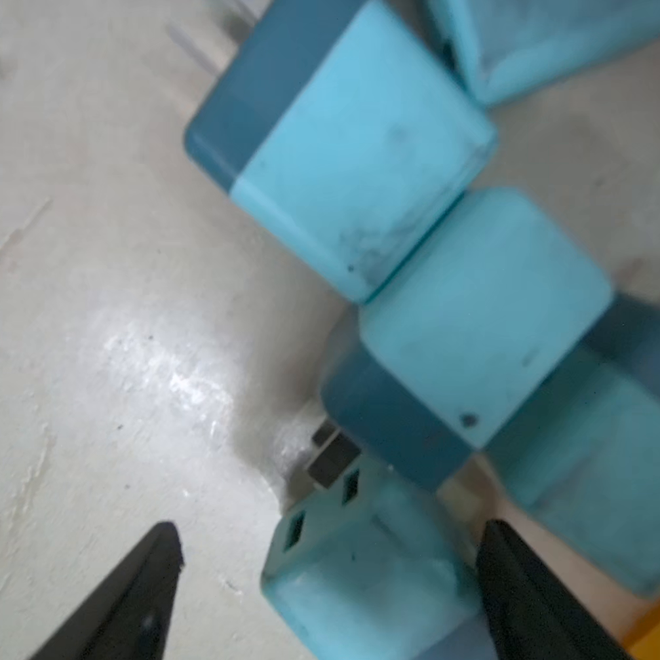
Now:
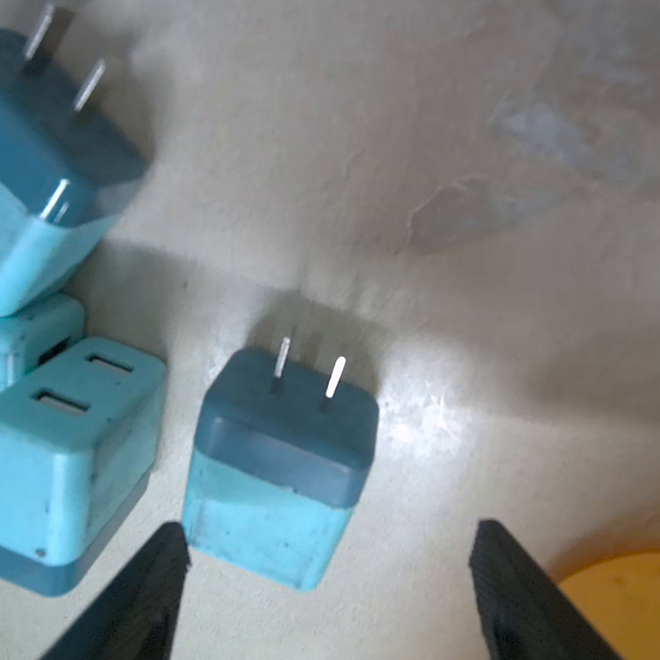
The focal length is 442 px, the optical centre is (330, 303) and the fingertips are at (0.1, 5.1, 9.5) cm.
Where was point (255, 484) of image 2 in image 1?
out of view
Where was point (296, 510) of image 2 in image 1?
out of view
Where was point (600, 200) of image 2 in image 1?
out of view
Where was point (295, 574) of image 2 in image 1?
[654, 573]
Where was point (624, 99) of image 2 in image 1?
out of view
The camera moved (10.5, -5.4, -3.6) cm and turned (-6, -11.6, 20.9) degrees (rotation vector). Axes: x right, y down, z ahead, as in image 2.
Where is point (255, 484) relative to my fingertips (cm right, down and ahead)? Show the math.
In image 1: out of view, so can't triangulate
Depth by eye ≈ 10.3 cm
Right of the camera ≈ -1.8 cm
Down from the camera ≈ 3.9 cm
Offset = (right, down, depth) − fingertips = (-1.8, 3.9, 10.3) − (0.1, 5.1, 9.5) = (-1.9, -1.2, 0.8) cm
Between the fingers? maybe
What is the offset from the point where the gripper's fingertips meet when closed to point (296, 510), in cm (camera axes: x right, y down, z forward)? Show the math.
In image 1: out of view, so can't triangulate
Depth by eye ≈ 10.4 cm
Right of the camera ≈ -0.8 cm
Down from the camera ≈ 4.6 cm
Offset = (right, down, depth) − fingertips = (-0.8, 4.6, 10.4) − (0.1, 5.1, 9.5) = (-0.9, -0.5, 0.9) cm
Between the fingers? maybe
